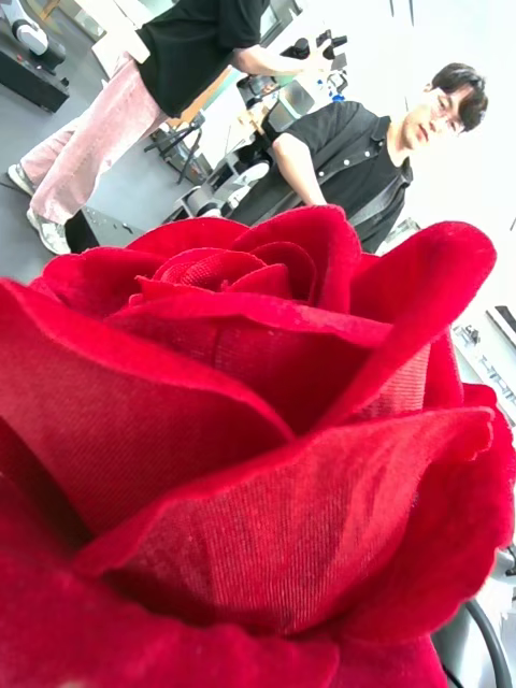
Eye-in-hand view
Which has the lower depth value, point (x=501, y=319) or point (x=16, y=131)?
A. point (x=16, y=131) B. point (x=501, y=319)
A
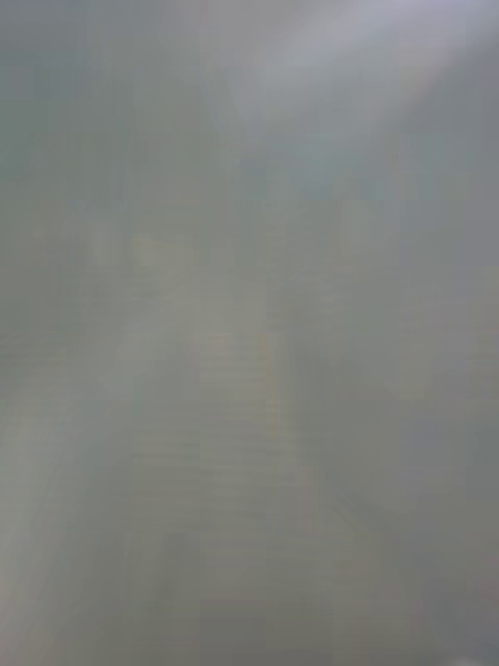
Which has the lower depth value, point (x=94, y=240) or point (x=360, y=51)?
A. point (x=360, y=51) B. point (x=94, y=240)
A
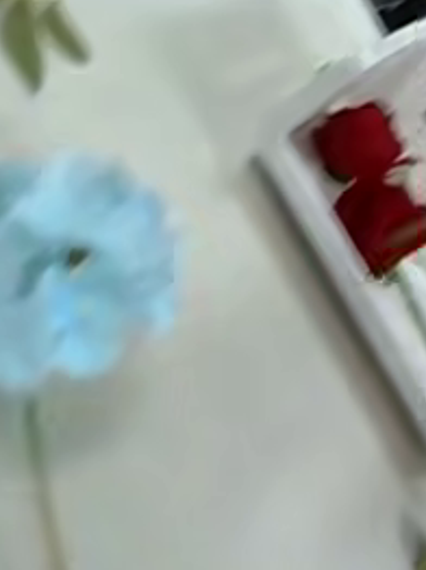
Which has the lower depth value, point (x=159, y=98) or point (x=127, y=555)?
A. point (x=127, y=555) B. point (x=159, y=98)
A
